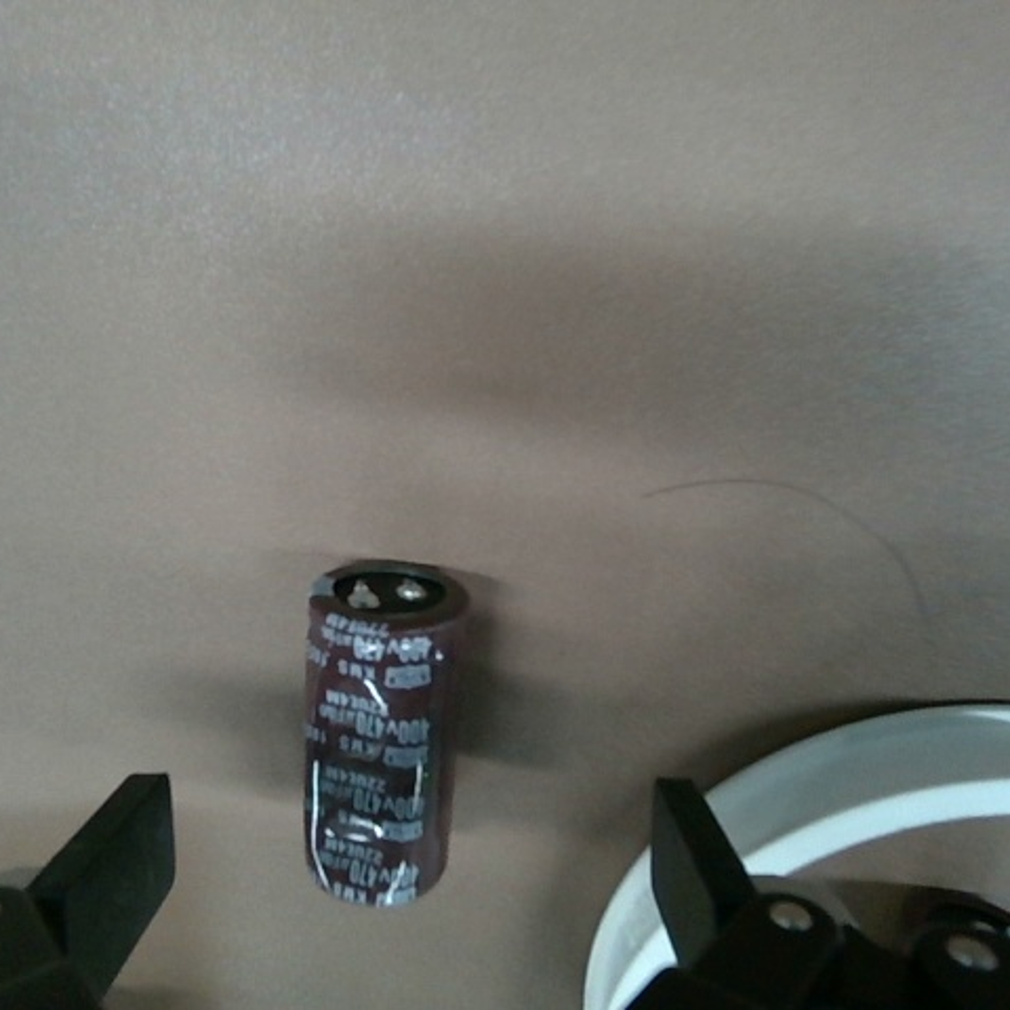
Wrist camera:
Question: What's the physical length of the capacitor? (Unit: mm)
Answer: 66 mm

